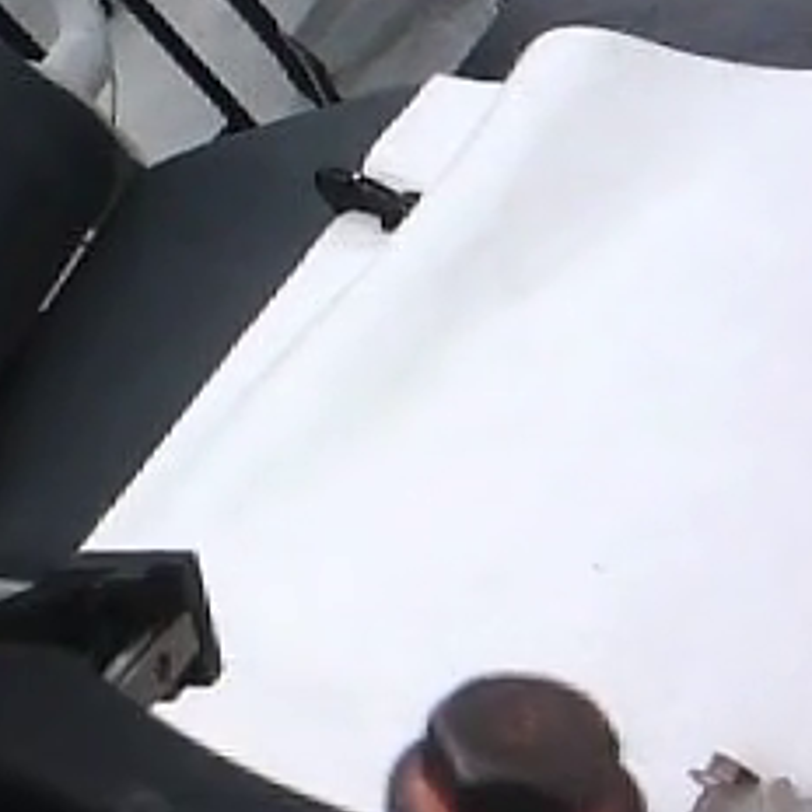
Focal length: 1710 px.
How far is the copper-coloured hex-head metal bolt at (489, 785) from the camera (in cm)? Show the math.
True size ≈ 1.8 cm
Endpoints: (390, 785), (635, 785)
Size in pixels = 635 − 390 = 245 px
Depth = focal length × true size / size in pixels = 1710 × 1.8 / 245 = 12.6 cm
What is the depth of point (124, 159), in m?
1.756
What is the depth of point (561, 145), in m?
0.685
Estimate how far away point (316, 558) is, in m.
0.638
